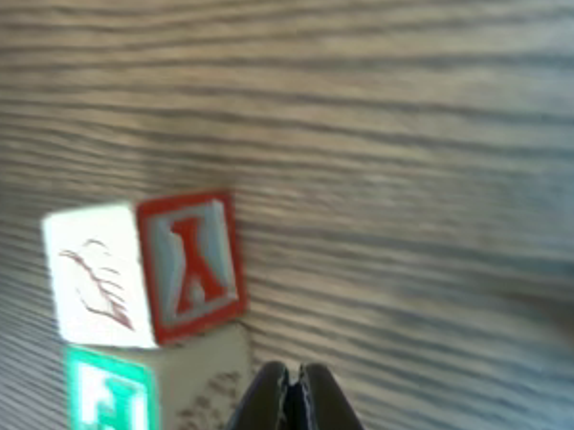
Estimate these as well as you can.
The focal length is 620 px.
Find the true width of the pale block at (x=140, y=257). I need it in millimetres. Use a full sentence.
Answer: The breadth of the pale block at (x=140, y=257) is about 29 millimetres.
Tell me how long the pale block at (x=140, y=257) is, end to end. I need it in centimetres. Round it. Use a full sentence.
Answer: At its longest, the pale block at (x=140, y=257) measures roughly 4 centimetres.
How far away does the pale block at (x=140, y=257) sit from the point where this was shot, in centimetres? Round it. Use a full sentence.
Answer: The pale block at (x=140, y=257) appears at a camera distance of 12 centimetres.
